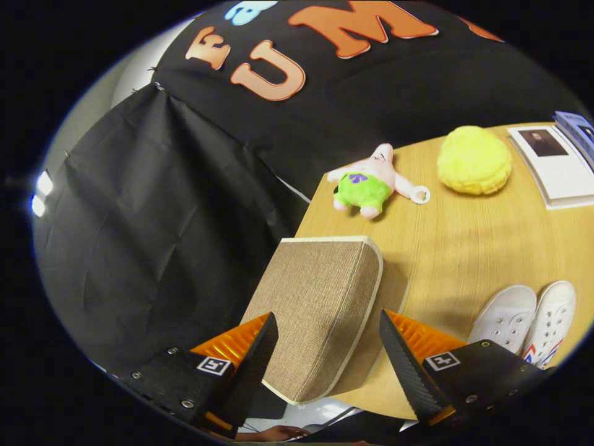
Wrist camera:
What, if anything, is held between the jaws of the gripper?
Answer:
The gripper does not appear to be holding anything, although a brown woven box is in front of its open jaws.
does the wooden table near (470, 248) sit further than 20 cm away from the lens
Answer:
Yes
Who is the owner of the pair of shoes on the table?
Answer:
The photo does not show who owns the shoes, so this cannot be determined.
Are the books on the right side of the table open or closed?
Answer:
Closed
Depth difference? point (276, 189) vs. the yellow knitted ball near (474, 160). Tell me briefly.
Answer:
Just about 86.3 cm.
